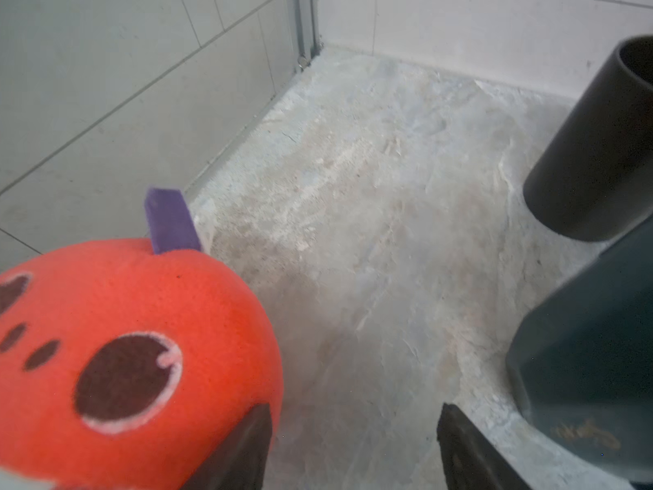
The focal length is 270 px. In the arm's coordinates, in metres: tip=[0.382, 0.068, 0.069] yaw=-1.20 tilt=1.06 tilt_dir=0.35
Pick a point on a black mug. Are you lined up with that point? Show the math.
Black mug: pixel (636, 140)
Where the gripper would land if lowered straight down: (352, 425)
Gap right in the picture ≈ 0.158 m
Gap up in the picture ≈ 0.124 m
Picture right, in the arm's axes = (cos(yaw), sin(yaw)) = (cos(-1.20), sin(-1.20)) = (0.362, -0.932)
Picture up, in the arm's axes = (-sin(yaw), cos(yaw)) = (0.932, 0.362)
Move = gap right × picture right + gap up × picture up = 0.158 × (0.362, -0.932) + 0.124 × (0.932, 0.362) = (0.173, -0.102) m
Target = tip + move = (0.382, 0.068) + (0.173, -0.102) = (0.555, -0.034) m
Distance to move = √(0.173² + (-0.102)²) = 0.201 m
Lined up (within 0.02 m)? 0.201 ≥ 0.02, so no
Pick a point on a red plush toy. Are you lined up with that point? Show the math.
Red plush toy: pixel (115, 360)
Where the gripper would land if lowered straight down: (352, 425)
Gap right in the picture ≈ -0.068 m
Gap up in the picture ≈ 0.010 m
Picture right, in the arm's axes = (cos(yaw), sin(yaw)) = (cos(-1.20), sin(-1.20)) = (0.362, -0.932)
Picture up, in the arm's axes = (-sin(yaw), cos(yaw)) = (0.932, 0.362)
Move = gap right × picture right + gap up × picture up = -0.068 × (0.362, -0.932) + 0.010 × (0.932, 0.362) = (-0.015, 0.067) m
Target = tip + move = (0.382, 0.068) + (-0.015, 0.067) = (0.367, 0.135) m
Distance to move = √((-0.015)² + 0.067²) = 0.069 m
Lined up (within 0.02 m)? 0.069 ≥ 0.02, so no
